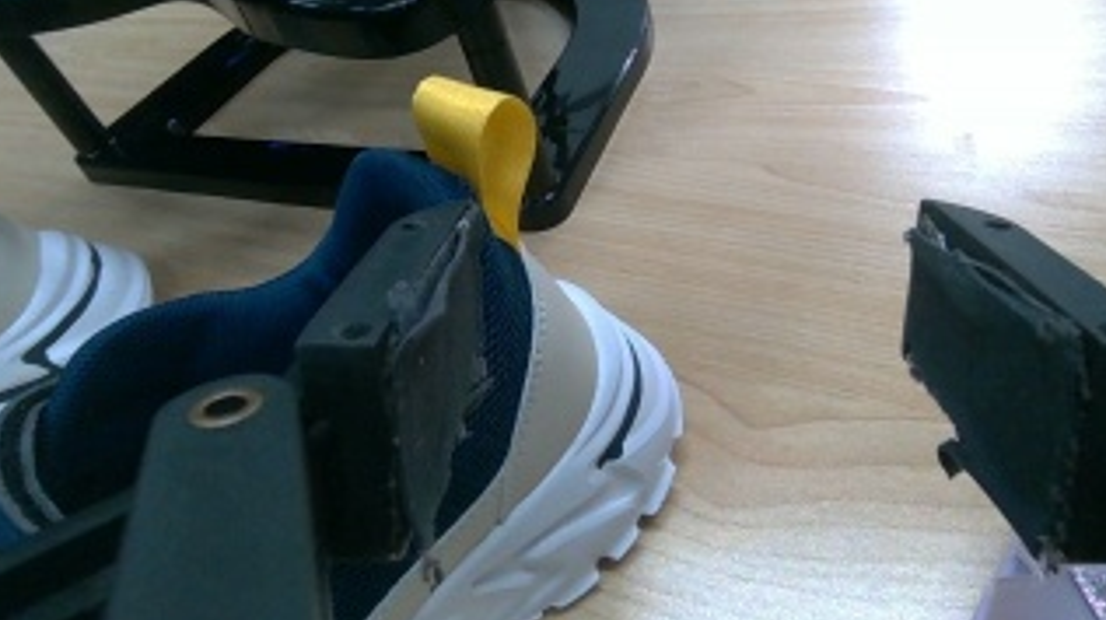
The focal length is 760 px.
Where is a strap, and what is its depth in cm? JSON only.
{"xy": [477, 124], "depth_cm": 15.0}
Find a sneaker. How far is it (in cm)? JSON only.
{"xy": [5, 288], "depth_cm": 24.1}
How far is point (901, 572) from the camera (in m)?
0.179
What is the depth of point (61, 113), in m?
0.359
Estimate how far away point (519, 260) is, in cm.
16.7
